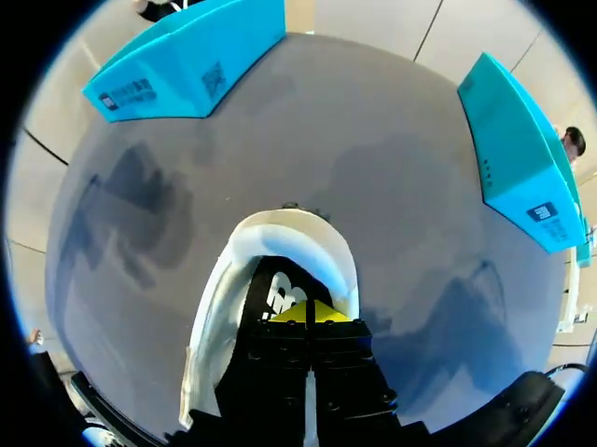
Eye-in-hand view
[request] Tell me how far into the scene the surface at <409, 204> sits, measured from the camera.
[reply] I'd estimate 0.194 metres.
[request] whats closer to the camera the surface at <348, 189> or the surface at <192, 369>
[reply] The surface at <192, 369> is closer to the camera.
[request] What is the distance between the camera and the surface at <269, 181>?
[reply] About 0.191 metres.
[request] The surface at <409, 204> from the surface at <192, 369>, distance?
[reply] I get 0.232 metres.
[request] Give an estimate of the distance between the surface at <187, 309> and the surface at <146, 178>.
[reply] Somewhere around 0.179 metres.
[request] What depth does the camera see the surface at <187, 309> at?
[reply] Somewhere near 0.158 metres.
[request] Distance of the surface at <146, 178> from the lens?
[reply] Roughly 0.187 metres.
